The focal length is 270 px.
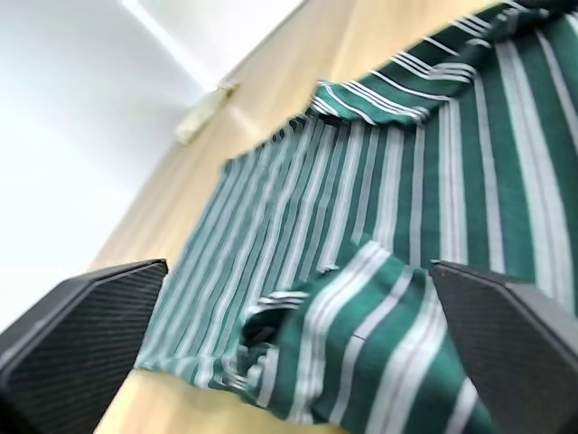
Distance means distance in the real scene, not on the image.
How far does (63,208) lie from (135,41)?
1.831 feet

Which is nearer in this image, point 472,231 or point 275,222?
point 472,231

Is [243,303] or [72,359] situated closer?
[72,359]

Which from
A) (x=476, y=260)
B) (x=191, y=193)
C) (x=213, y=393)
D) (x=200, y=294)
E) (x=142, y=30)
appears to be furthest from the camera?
(x=142, y=30)

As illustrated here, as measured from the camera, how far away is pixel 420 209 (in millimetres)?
170

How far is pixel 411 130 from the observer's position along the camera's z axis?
21.4 centimetres

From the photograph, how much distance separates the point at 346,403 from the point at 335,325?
34 mm

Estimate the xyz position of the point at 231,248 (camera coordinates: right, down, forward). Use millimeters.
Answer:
(-68, 9, 298)

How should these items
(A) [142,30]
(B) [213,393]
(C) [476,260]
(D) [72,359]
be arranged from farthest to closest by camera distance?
(A) [142,30] → (B) [213,393] → (C) [476,260] → (D) [72,359]

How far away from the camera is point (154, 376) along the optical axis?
0.268 m

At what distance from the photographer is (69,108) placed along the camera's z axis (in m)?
0.697

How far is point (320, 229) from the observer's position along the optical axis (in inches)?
8.67

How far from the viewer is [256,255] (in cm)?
26.0

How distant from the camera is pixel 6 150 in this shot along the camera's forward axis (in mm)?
598

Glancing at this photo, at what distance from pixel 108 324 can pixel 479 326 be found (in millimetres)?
92

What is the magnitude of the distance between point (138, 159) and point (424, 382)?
2.989 ft

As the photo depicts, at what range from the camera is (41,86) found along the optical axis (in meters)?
0.662

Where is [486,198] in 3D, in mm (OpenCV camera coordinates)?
(103, -22, 147)

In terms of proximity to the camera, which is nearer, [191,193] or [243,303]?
[243,303]

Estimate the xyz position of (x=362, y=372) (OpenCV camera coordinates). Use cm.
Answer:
(3.0, 5.9, 12.1)

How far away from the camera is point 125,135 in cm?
78.2

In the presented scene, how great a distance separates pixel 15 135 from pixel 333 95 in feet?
2.491

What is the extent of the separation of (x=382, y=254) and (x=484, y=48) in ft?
0.570
